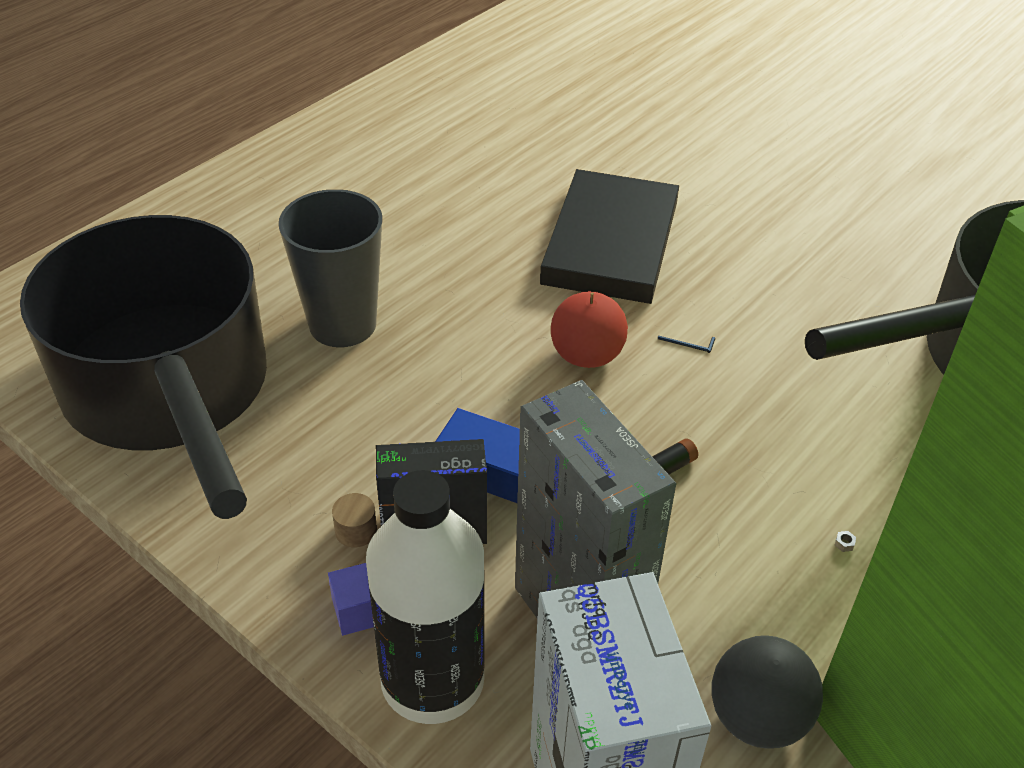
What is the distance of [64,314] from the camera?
0.93 m

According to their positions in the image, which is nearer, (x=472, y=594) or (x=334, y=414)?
(x=472, y=594)

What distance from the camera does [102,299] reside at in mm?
963

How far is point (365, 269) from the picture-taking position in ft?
3.00

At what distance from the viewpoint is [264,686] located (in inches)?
63.31

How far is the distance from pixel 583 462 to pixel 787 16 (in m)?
0.92

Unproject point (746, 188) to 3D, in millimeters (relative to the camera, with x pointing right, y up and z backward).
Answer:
(227, 190, -1135)

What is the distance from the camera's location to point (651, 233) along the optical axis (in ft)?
3.44

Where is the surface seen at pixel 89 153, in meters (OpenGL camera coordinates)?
(-0.899, 0.490, -2.489)

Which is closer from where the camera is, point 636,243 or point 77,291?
point 77,291

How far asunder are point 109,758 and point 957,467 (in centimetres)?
131.3

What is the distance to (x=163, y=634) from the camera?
5.458 feet

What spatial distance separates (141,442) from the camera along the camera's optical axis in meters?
0.88

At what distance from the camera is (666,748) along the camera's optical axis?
0.56 m

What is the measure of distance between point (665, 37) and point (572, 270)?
0.46 metres

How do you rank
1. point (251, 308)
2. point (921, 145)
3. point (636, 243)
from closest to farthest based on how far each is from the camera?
1. point (251, 308)
2. point (636, 243)
3. point (921, 145)

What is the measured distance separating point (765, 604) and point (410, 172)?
0.57 metres

